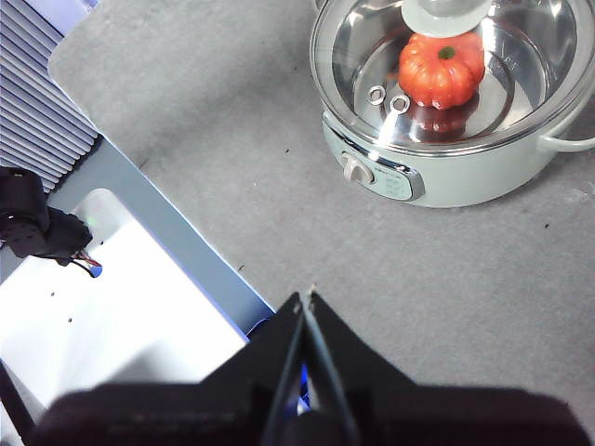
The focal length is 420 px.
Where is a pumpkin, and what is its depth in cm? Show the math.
Position in the image: (441, 70)
Edges: (399, 72), (484, 70)
Apparent span = sqrt((484 - 399)^2 + (72 - 70)^2) = 85 px
True span ≈ 8.0 cm
Depth = focal length * true span / apparent span = 420 * 8.0 / 85 = 39.5 cm
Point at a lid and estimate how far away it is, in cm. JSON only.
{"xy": [537, 64], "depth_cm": 41.4}
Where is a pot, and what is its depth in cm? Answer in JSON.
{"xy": [535, 87], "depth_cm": 42.1}
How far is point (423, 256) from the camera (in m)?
0.443
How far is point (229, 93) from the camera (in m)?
0.588
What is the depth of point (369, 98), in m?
0.453
